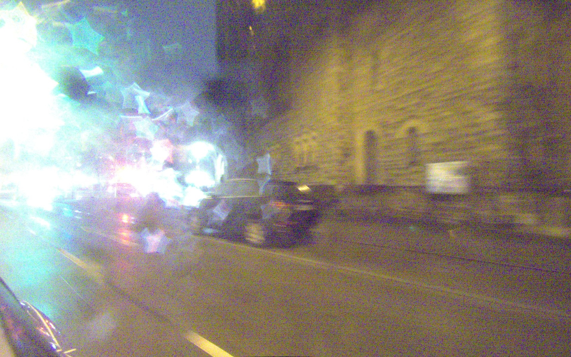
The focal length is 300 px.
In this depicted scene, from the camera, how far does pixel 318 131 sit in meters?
15.5

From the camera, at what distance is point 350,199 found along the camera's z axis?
1151 centimetres

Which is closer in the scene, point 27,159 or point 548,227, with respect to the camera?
point 548,227

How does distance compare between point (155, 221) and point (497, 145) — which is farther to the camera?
point (155, 221)

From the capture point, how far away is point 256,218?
6.99m

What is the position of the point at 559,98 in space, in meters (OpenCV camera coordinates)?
(8.92, -2.48, 9.51)

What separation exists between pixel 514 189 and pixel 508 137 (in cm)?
154

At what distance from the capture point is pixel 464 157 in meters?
9.04

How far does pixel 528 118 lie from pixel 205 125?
2361cm

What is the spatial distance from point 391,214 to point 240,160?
18991 millimetres

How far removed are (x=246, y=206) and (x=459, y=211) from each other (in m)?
6.73

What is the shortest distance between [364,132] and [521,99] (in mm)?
6055

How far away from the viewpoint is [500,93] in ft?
27.6

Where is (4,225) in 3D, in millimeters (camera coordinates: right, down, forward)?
(-10369, 1742, 11105)

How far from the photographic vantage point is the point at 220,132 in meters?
28.0

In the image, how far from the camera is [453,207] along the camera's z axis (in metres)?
9.42

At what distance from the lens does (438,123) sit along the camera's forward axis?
10.1 meters

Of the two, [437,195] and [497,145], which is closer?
[497,145]

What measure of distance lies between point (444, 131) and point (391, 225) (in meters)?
3.58

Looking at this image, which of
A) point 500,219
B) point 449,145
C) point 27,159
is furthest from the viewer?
point 27,159

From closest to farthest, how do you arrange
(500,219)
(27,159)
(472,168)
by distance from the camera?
(500,219)
(472,168)
(27,159)

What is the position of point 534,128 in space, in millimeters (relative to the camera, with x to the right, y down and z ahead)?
(7769, -1471, 9090)

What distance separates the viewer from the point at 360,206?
38.4 feet
